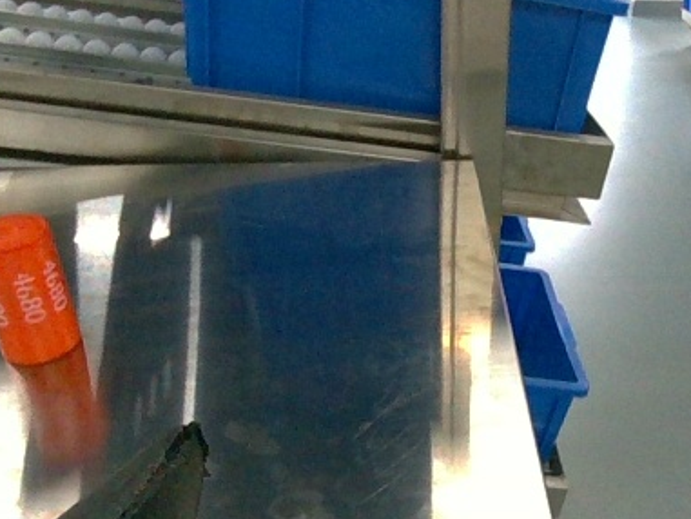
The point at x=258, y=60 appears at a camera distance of 83 cm.
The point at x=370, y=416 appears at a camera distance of 41 cm.
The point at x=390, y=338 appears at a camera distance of 48 cm.
